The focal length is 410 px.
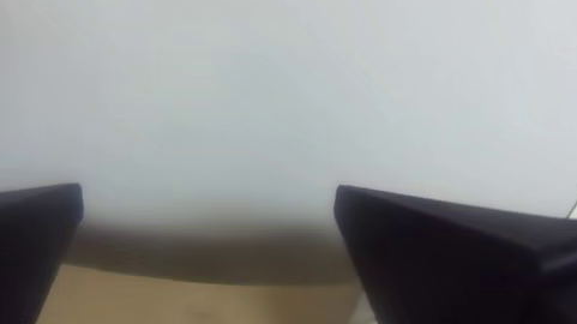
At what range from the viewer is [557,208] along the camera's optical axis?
59.7cm

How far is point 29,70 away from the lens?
359 millimetres

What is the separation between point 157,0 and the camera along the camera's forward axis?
0.333 meters

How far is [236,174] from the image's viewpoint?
470 millimetres

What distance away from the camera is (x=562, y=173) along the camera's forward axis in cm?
54.4

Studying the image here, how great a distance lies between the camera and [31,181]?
0.454m

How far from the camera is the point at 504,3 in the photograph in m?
0.366

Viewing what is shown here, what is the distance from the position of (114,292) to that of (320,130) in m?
0.270

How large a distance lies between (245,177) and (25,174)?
0.280m

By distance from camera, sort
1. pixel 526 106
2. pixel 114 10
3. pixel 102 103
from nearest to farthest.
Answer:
pixel 114 10 < pixel 102 103 < pixel 526 106

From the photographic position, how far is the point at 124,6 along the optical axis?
332 mm

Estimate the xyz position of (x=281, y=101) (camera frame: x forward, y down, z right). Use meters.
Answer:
(0.415, -0.061, -0.007)

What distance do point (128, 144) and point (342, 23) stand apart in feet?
0.855

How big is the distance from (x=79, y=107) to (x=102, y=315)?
0.715ft

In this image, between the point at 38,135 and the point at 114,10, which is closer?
the point at 114,10

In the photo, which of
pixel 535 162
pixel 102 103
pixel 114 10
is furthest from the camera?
pixel 535 162

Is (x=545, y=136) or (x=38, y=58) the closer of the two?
(x=38, y=58)

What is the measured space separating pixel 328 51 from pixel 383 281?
32.1 cm

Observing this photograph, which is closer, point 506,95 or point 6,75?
point 6,75

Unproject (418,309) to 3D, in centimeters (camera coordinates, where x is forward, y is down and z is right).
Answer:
(7.8, 3.1, 2.7)

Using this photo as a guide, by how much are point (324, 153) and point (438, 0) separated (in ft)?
0.671

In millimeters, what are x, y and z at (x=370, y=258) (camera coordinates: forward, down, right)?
(98, 24, 20)

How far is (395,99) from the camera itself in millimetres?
427
